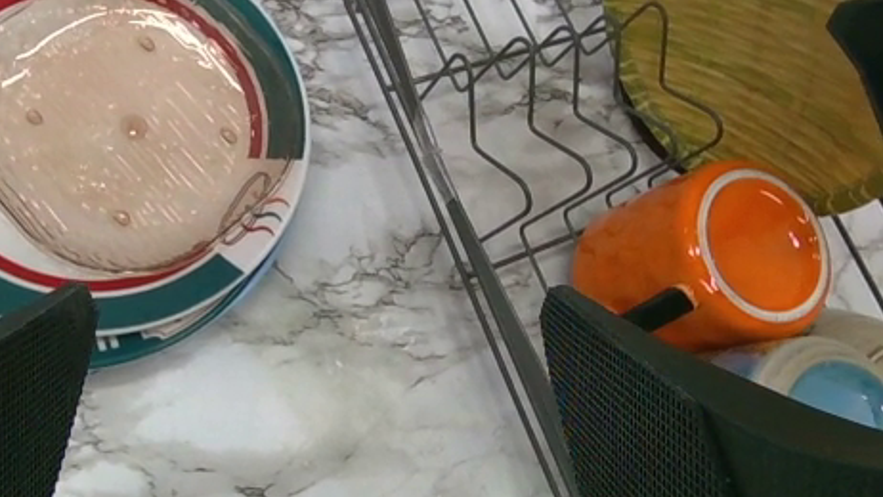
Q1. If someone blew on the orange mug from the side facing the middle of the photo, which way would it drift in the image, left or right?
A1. right

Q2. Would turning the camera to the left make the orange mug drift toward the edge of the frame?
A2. yes

